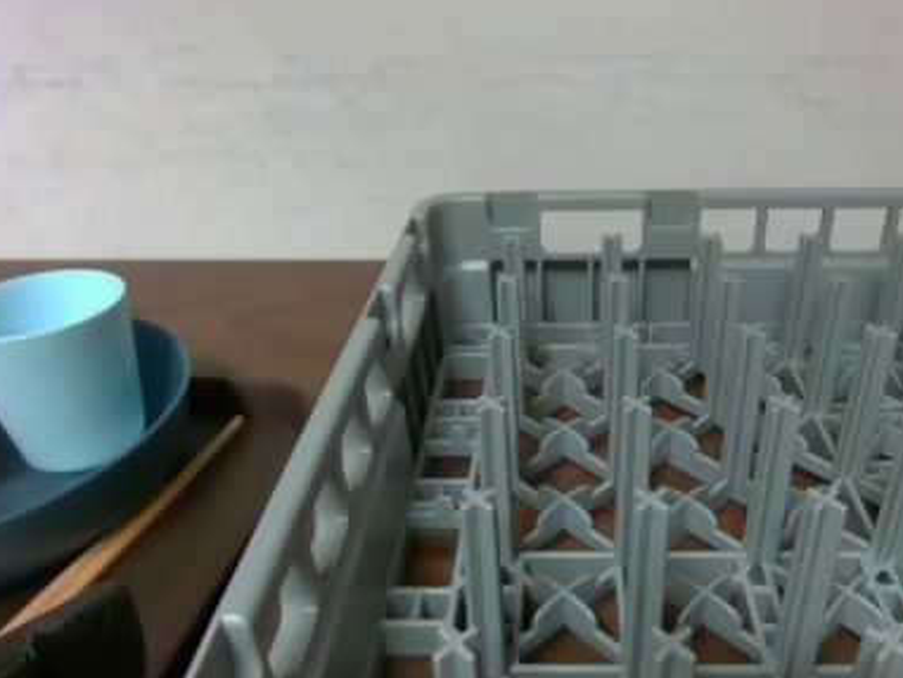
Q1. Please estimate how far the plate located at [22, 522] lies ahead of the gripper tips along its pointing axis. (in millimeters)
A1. 175

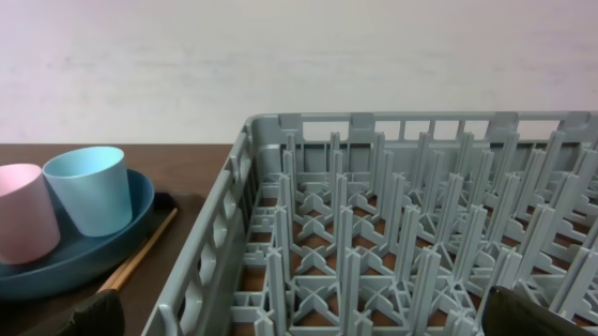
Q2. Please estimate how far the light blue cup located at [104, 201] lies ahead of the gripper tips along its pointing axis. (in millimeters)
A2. 246

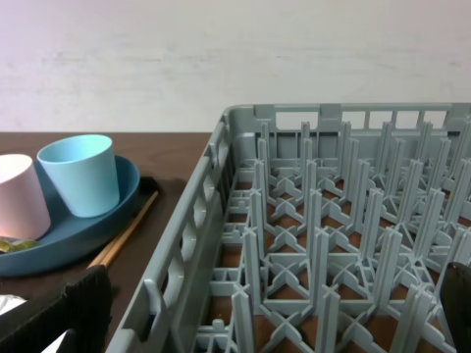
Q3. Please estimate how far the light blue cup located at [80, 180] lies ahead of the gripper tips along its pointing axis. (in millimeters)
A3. 238

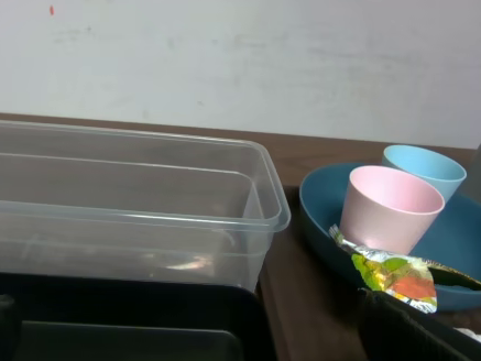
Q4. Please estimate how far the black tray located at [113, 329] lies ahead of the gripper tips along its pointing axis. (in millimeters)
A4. 122

